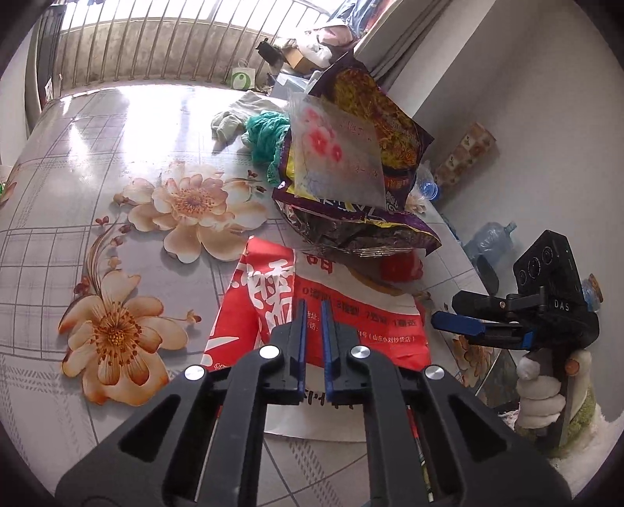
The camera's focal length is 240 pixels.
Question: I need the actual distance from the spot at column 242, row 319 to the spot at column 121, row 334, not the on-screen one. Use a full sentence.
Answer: Measured point to point, the spot at column 242, row 319 and the spot at column 121, row 334 are 78 millimeters apart.

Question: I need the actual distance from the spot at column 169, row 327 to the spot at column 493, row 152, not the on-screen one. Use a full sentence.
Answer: Measured point to point, the spot at column 169, row 327 and the spot at column 493, row 152 are 1978 millimeters apart.

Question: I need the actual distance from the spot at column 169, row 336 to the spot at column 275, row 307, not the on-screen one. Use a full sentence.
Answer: Measured point to point, the spot at column 169, row 336 and the spot at column 275, row 307 are 68 millimeters apart.

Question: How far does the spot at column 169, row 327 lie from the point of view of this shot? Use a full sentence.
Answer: The camera's distance to the spot at column 169, row 327 comes out to 117 millimeters.

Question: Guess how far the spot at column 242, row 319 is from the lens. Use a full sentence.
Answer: Along the camera's viewing axis, the spot at column 242, row 319 is 138 millimeters out.

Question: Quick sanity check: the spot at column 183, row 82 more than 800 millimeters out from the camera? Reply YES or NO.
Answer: YES

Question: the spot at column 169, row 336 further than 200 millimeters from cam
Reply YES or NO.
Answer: NO

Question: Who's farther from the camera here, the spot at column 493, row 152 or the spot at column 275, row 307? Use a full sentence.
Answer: Looking at the spot at column 493, row 152 and the spot at column 275, row 307, the one further back is the spot at column 493, row 152.

